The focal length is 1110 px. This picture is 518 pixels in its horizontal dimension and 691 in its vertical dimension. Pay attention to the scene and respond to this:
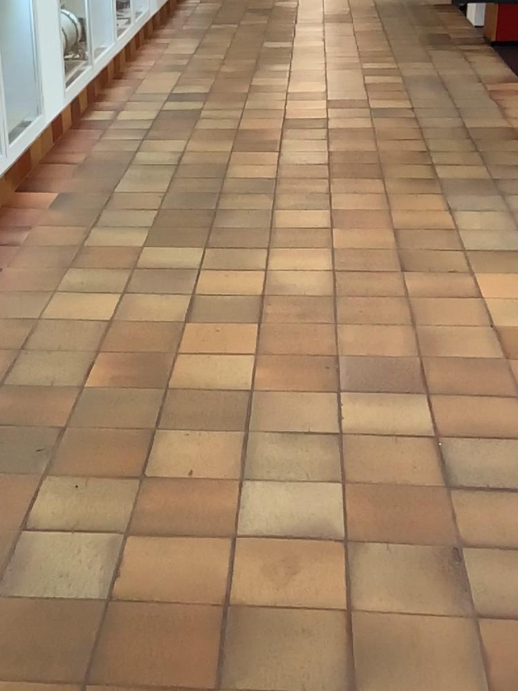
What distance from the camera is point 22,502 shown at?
8.84 ft

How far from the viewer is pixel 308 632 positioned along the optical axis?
226 centimetres

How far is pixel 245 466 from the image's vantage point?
2860 millimetres

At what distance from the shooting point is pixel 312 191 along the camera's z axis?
4972 mm

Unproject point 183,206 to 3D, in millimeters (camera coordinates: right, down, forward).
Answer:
(-328, -604, 4786)

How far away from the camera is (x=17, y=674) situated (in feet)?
7.03

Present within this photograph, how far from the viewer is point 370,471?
2.84 metres

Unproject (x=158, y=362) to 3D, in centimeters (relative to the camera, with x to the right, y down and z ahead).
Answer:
(-31, 5, 342)

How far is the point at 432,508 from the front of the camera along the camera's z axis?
2.68 metres

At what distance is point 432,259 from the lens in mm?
4215

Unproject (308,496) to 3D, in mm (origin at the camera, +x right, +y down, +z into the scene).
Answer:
(118, 367, 2724)

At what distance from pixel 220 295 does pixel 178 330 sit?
33 cm

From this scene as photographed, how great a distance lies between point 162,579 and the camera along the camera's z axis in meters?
2.42
